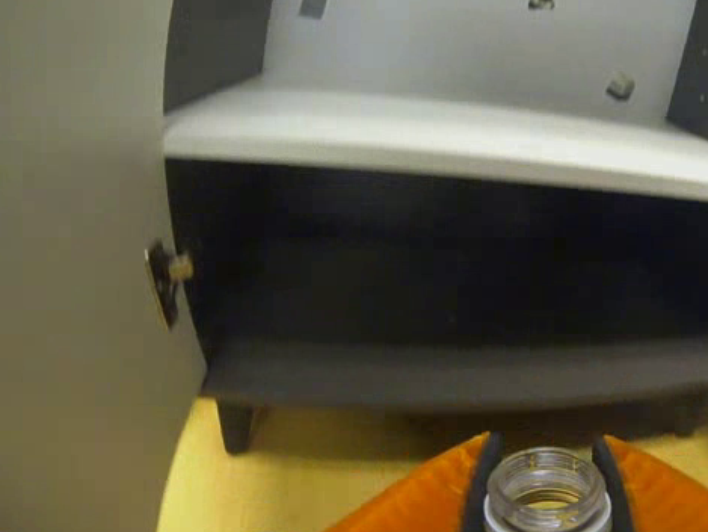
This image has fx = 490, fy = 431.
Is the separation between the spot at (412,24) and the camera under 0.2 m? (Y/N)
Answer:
N
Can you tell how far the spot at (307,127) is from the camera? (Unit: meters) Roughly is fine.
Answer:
0.27 m or so.
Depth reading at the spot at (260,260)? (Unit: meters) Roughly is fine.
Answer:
0.46 m or so.
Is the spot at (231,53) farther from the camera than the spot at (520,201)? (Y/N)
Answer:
N
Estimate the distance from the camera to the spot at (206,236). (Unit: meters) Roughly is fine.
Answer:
Depth: 0.36 m.
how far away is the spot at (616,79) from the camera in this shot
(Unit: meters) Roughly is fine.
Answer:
0.46 m or so.
